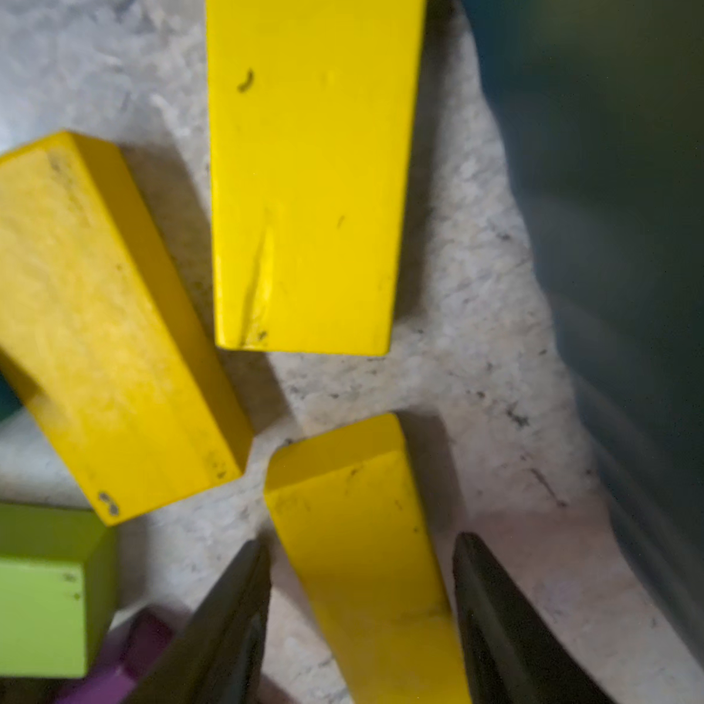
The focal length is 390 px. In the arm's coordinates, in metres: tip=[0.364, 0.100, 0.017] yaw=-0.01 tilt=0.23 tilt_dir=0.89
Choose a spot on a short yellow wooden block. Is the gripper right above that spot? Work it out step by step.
Short yellow wooden block: pixel (357, 486)
Spot straight below the gripper: (359, 571)
Error right in the picture ≈ -0.002 m
Error up in the picture ≈ 0.030 m
Picture right, in the arm's axes = (cos(yaw), sin(yaw)) = (cos(-0.01), sin(-0.01)) = (1.000, -0.010)
Picture up, in the arm's axes = (-sin(yaw), cos(yaw)) = (0.010, 1.000)
Move = error right · picture right + error up · picture up = -0.002 · (1.000, -0.010) + 0.030 · (0.010, 1.000) = (-0.002, 0.030) m
Goal = tip + move = (0.364, 0.100) + (-0.002, 0.030) = (0.362, 0.130) m
Distance to move = √((-0.002)² + 0.030²) = 0.030 m
Lined up (within 0.02 m)? 0.030 ≥ 0.02, so no
